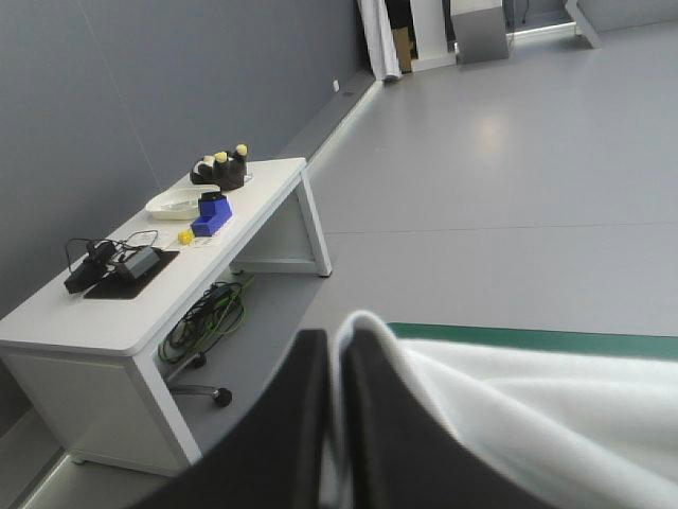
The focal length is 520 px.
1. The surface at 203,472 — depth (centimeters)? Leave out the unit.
6.7
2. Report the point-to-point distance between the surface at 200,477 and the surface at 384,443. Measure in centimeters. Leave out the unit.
2.5
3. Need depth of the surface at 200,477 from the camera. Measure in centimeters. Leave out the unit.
6.5
